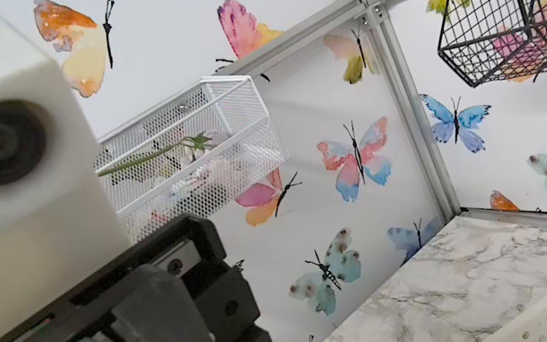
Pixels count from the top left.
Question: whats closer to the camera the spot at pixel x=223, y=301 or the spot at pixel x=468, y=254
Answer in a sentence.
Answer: The spot at pixel x=223, y=301 sits closer.

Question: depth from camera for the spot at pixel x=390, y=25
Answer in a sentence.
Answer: The camera is 31.0 inches from the spot at pixel x=390, y=25.

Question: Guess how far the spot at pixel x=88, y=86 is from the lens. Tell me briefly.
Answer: About 26.3 inches from the camera.

